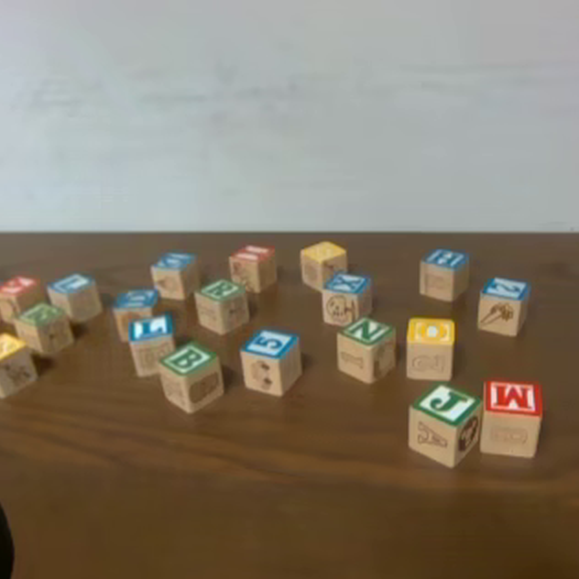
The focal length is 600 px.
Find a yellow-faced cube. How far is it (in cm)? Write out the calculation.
Position in the image: (433, 330)
Edge pixels: (407, 349), (453, 349)
Apparent size = 453 - 407 = 46 px
True size ≈ 2.9 cm
Depth = focal length * true size / apparent size = 600 * 2.9 / 46 = 37.8 cm
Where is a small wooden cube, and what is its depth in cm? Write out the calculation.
Position in the image: (444, 413)
Edge pixels: (411, 407), (477, 440)
Apparent size = sqrt((477 - 411)^2 + (440 - 407)^2) = 74 px
True size ≈ 4.1 cm
Depth = focal length * true size / apparent size = 600 * 4.1 / 74 = 33.2 cm
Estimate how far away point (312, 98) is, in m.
0.566
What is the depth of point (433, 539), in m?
0.291
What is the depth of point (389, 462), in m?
0.338
